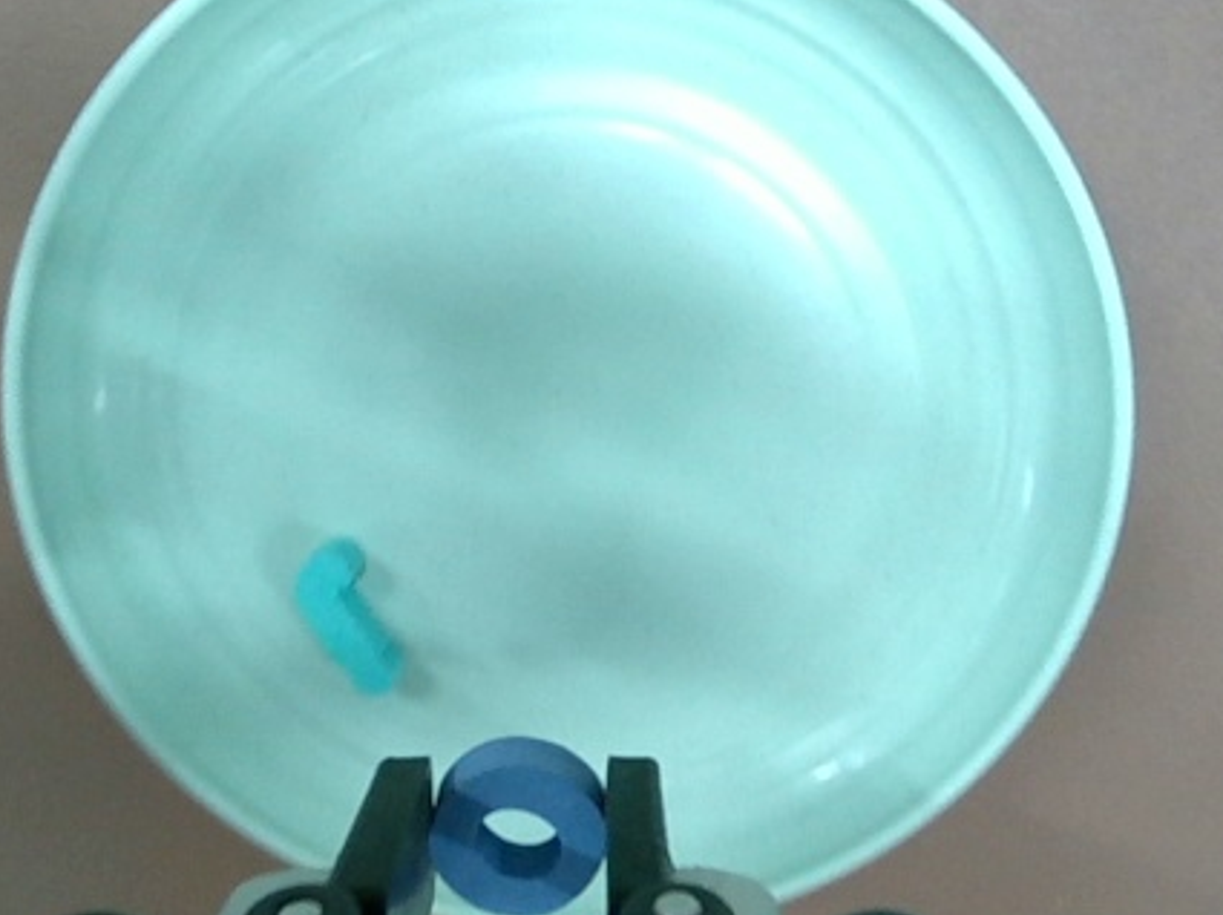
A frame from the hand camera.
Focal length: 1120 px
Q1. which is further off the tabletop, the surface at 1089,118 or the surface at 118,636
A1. the surface at 118,636

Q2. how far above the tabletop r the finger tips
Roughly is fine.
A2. approximately 72 millimetres

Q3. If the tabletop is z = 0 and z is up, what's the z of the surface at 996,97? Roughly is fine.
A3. approximately 22 millimetres

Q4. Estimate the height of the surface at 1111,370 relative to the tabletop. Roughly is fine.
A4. approximately 28 millimetres

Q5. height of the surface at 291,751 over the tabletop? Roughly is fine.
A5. approximately 17 millimetres

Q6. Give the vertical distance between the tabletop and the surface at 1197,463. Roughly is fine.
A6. approximately 0 millimetres

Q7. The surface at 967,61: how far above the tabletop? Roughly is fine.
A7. approximately 23 millimetres

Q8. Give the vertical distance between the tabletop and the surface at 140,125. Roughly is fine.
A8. approximately 21 millimetres

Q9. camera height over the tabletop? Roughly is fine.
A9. approximately 212 millimetres

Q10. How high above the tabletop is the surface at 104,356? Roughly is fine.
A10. approximately 17 millimetres

